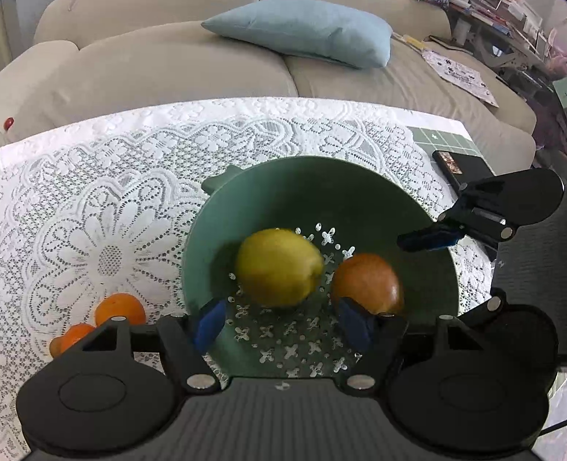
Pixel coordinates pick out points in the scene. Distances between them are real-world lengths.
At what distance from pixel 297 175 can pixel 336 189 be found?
38 mm

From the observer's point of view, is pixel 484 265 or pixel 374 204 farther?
pixel 484 265

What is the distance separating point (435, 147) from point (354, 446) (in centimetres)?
49.9

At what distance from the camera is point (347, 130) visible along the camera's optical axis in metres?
0.40

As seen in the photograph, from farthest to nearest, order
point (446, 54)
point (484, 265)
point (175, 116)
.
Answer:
point (446, 54), point (175, 116), point (484, 265)

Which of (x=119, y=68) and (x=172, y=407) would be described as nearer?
(x=172, y=407)

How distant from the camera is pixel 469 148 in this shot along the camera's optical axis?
0.45 metres

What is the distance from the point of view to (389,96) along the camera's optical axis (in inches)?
20.46

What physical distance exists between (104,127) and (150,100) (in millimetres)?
100

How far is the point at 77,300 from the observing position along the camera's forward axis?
20.2 centimetres

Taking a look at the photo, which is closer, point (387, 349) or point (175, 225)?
point (387, 349)

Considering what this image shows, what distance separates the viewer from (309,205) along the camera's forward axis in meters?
0.25

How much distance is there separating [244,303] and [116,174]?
0.23m

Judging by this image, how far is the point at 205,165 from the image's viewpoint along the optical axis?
0.32 meters

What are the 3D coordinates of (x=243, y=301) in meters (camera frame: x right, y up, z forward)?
(-0.035, -0.061, 0.228)

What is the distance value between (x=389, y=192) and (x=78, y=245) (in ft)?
1.04

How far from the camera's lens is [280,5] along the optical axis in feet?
1.65

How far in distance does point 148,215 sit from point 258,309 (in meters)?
0.15

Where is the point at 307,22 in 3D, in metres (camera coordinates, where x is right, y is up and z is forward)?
(0.055, 0.466, 0.477)

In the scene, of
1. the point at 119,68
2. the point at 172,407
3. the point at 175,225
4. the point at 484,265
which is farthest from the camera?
the point at 119,68

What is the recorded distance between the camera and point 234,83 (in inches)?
17.89

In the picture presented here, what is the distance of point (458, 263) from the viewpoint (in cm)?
28.3

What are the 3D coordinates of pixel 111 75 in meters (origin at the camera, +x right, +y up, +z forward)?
(-0.376, 0.343, 0.436)
